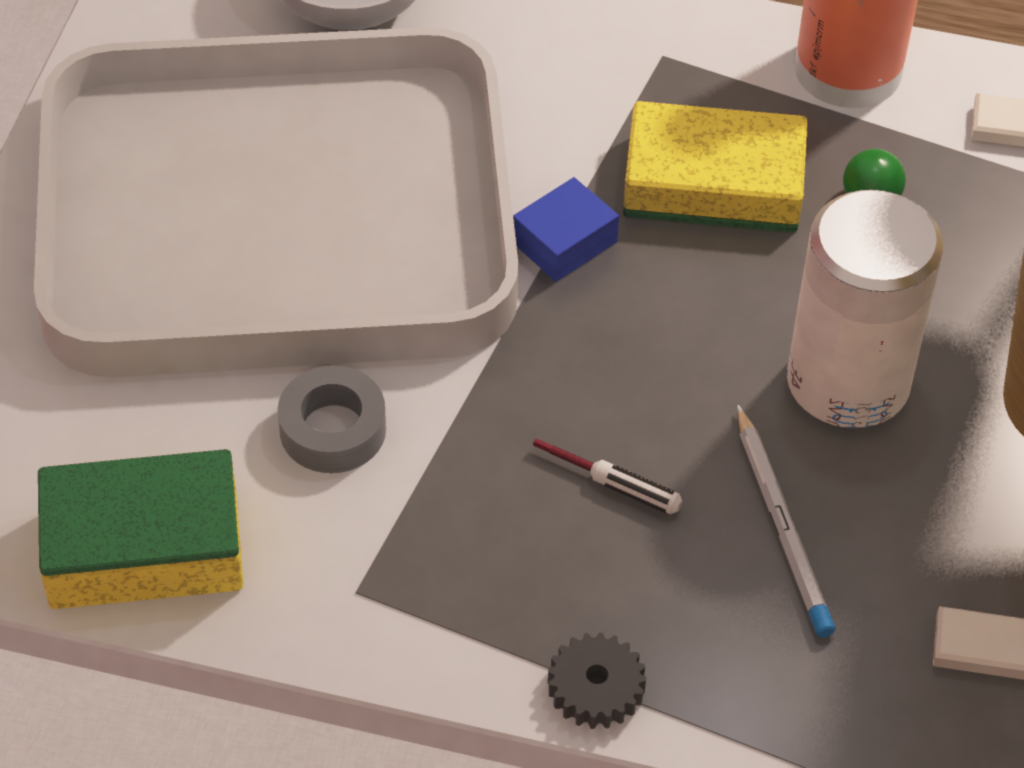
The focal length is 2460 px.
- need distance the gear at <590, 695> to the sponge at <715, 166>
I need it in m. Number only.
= 0.34
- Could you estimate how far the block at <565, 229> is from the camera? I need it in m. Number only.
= 1.35
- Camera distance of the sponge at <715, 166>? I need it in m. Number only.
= 1.37
